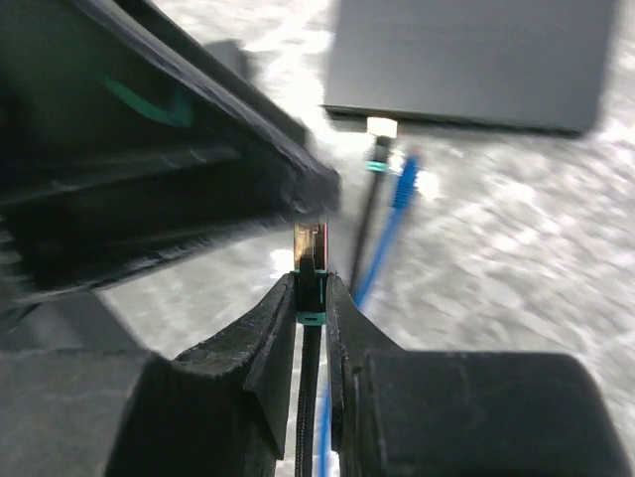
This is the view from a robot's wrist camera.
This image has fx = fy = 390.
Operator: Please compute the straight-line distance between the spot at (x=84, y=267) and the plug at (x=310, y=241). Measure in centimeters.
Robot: ~7.0 centimeters.
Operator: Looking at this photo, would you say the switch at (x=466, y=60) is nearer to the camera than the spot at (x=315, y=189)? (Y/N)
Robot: N.
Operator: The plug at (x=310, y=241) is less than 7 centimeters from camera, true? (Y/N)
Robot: N.
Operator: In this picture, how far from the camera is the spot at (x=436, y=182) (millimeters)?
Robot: ~249 millimeters.
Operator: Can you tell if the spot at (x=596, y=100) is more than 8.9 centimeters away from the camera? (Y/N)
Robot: Y.
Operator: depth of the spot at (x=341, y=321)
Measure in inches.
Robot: ~3.8 inches.
